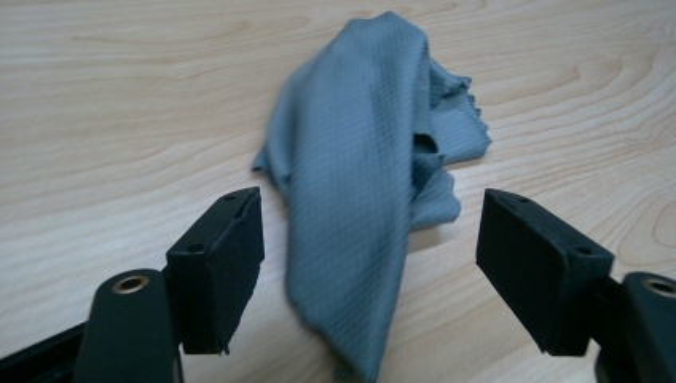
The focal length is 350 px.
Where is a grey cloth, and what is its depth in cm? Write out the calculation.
Pixel: (373, 122)
Edge pixels: (267, 141), (434, 224)
Size in the image = √((434 − 267)² + (224 − 141)²) = 186 px
Actual size ≈ 8.4 cm
Distance from the camera = focal length × actual size / size in the image = 350 × 8.4 / 186 = 15.8 cm
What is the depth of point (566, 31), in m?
0.29
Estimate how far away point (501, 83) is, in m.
0.23
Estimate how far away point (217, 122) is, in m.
0.18
